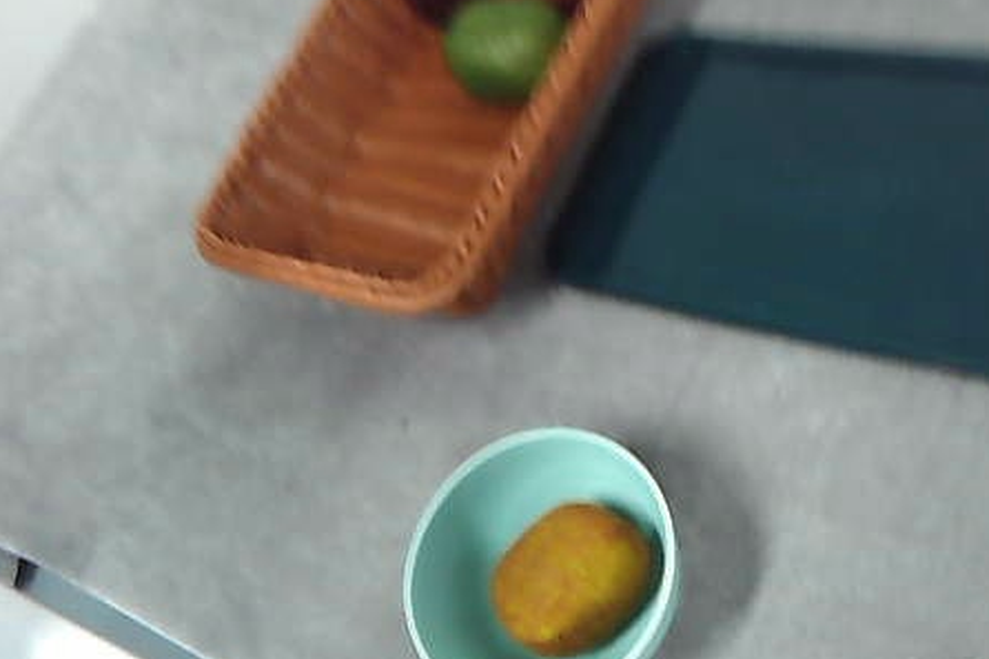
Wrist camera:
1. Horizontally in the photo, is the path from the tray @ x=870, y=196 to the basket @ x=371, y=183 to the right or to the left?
Left.
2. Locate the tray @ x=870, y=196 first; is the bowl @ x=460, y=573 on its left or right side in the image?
Left.
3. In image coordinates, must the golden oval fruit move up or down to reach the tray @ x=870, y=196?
Up.
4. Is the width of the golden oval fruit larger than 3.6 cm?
Yep.
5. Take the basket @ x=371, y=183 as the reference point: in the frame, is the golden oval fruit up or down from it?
Down.
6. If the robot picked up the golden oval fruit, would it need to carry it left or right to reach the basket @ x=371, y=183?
Left.
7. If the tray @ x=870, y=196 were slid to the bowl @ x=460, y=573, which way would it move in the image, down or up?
Down.
